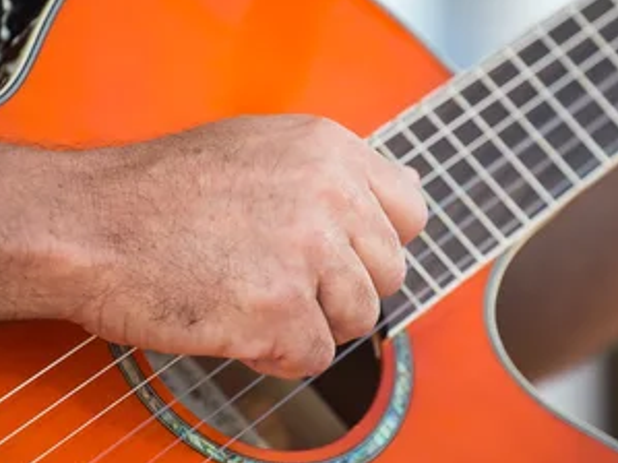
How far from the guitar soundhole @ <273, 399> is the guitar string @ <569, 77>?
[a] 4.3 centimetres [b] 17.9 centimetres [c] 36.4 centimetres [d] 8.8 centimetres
b
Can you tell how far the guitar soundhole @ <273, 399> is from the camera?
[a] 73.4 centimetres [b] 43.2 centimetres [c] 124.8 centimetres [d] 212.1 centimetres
a
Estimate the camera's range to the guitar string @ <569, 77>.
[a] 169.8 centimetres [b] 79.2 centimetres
b
